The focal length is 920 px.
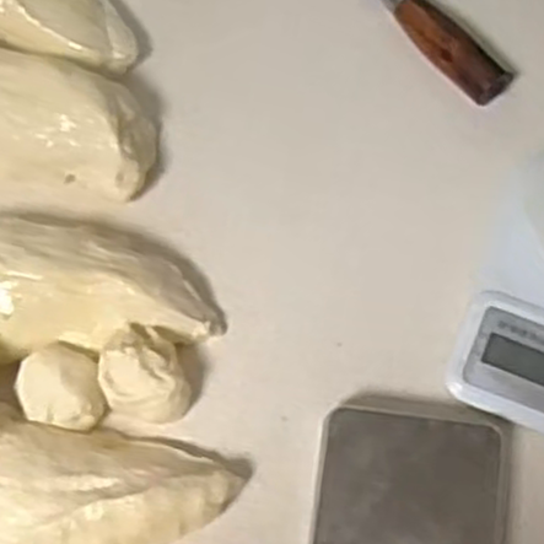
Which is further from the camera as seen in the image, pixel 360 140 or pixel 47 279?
pixel 360 140

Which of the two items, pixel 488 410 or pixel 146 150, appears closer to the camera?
pixel 488 410

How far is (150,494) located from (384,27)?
0.356 m

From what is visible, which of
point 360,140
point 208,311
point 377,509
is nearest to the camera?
point 377,509

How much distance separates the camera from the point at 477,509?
0.510 metres

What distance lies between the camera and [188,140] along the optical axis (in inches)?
24.81

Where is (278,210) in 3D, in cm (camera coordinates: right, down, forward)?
(0.5, -4.1, 61.6)

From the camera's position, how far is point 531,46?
62.9cm

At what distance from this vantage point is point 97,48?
2.056 ft

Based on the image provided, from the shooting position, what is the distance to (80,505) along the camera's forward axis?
507mm

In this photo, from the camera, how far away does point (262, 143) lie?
0.632m

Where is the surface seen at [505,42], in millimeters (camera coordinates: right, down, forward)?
(164, -162, 633)

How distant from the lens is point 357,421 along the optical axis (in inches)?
20.76

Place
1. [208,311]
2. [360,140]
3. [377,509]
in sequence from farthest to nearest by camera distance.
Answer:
1. [360,140]
2. [208,311]
3. [377,509]

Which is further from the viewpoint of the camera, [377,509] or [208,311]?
[208,311]

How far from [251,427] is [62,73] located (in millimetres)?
252

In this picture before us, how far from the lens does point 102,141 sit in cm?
58.6

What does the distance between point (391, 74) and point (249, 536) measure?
1.064 feet

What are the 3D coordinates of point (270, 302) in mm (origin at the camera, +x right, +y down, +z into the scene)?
(0, 20, 591)

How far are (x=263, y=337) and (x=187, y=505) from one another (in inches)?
4.62

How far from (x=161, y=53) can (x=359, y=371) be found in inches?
10.48

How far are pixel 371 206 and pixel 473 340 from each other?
123 mm

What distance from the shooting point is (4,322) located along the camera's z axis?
1.822 feet
